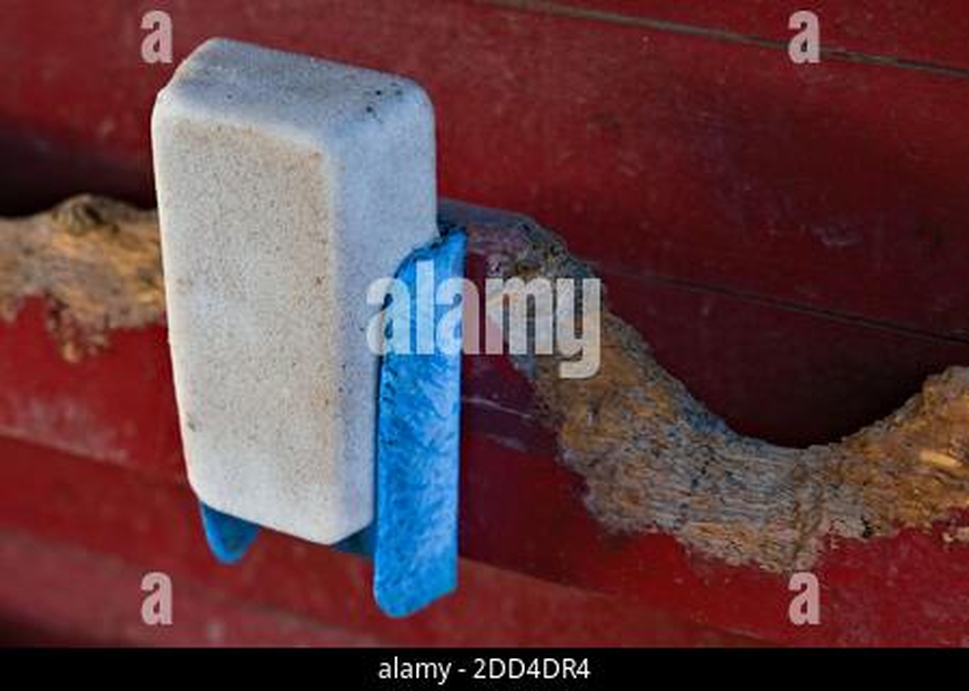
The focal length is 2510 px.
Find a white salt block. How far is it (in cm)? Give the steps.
Position in the image: (285, 273)
Endpoints: (277, 527), (290, 57)
Span in pixels = sqrt((290 - 277)**2 + (527 - 57)**2) = 470 px
Physical span ~ 19.0 cm
Depth = focal length * physical span / span in pixels = 2510 * 19.0 / 470 = 101.5 cm
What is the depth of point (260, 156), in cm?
98.7
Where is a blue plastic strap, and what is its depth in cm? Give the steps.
Position in the image: (421, 448)
Endpoints: (408, 612), (434, 245)
Span in pixels = sqrt((434 - 408)**2 + (612 - 245)**2) = 368 px
Physical span ~ 15.8 cm
Depth = focal length * physical span / span in pixels = 2510 * 15.8 / 368 = 107.8 cm
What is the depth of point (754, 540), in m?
1.081
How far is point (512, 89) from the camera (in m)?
1.113
